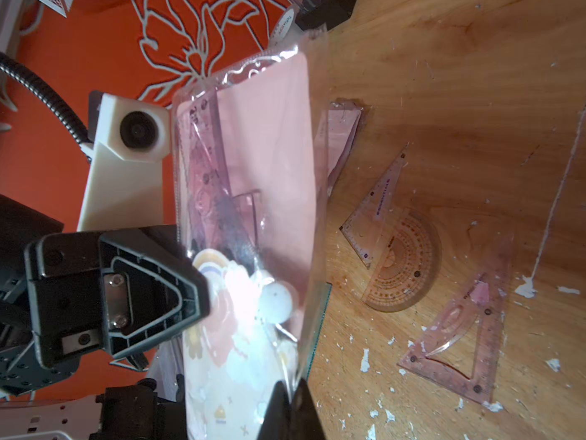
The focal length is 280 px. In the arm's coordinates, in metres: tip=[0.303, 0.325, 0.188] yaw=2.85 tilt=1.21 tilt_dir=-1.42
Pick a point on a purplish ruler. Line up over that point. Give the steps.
Purplish ruler: at (204, 162)
Going straight down, the gripper lands at: (482, 407)
Error right in the picture: about -0.014 m
Error up in the picture: about 0.085 m
Picture right, in the arm's axes = (cos(yaw), sin(yaw)) = (cos(2.85), sin(2.85)) = (-0.958, 0.287)
Picture up, in the arm's axes = (-sin(yaw), cos(yaw)) = (-0.287, -0.958)
Move = error right * picture right + error up * picture up = -0.014 * (-0.958, 0.287) + 0.085 * (-0.287, -0.958) = (-0.011, -0.085) m
Target = tip + move = (0.303, 0.325) + (-0.011, -0.085) = (0.292, 0.240) m
Distance to move = sqrt((-0.011)^2 + (-0.085)^2) = 0.086 m
Lined up already (within 0.02 m)? 0.086 >= 0.02, so no
